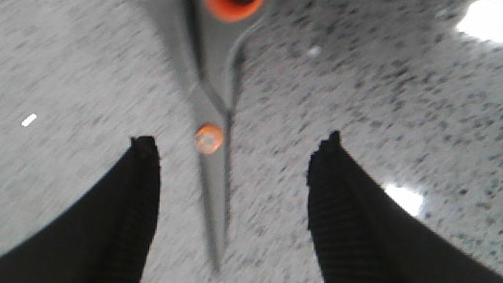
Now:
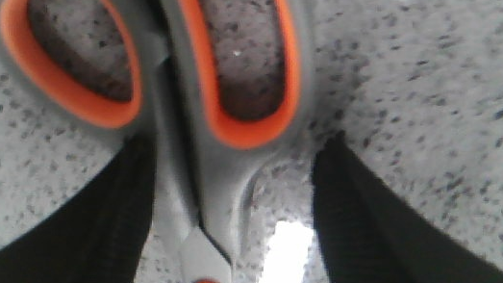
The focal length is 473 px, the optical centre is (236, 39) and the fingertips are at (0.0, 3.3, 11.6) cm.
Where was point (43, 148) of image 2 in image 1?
[108, 15]
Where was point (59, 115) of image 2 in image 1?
out of view
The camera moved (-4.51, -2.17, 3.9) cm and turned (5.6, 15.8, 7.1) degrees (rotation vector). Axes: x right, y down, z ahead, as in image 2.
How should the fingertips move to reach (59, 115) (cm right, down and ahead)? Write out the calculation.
In image 1: out of view, so can't triangulate
Depth by eye ≈ 12.7 cm
Right of the camera = (x − centre x) × depth / focal length = (59 − 236) × 12.7 / 473 = -4.8 cm
Down from the camera = (y − centre y) × depth / focal length = (115 − 39) × 12.7 / 473 = 2.0 cm
Offset = (right, down, depth) − fingertips = (-4.8, 2.0, 12.7) − (0.0, 3.3, 11.6) = (-4.8, -1.3, 1.1) cm
If I closed now, would that point be between the fingertips? no
